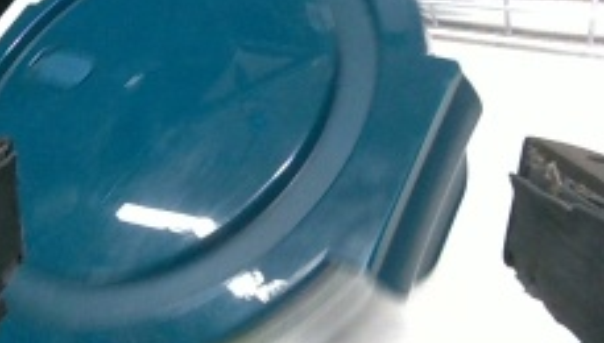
- Depth of the surface at (547, 254) from the viewer? Measure in meters.
= 0.094
- Can you tell how far the lid at pixel (183, 133) is from the camera? Measure in meters.
= 0.142
- Is it the case that the surface at (296, 228) lies farther from the camera than the surface at (59, 64)?
= Nope
- How far from the camera would you say the surface at (563, 236) is? Measure in meters.
= 0.089
- How far away from the viewer does the surface at (367, 80) sit? Measure in meters.
= 0.131
- the depth at the surface at (259, 251)? Measure in meters.
= 0.118
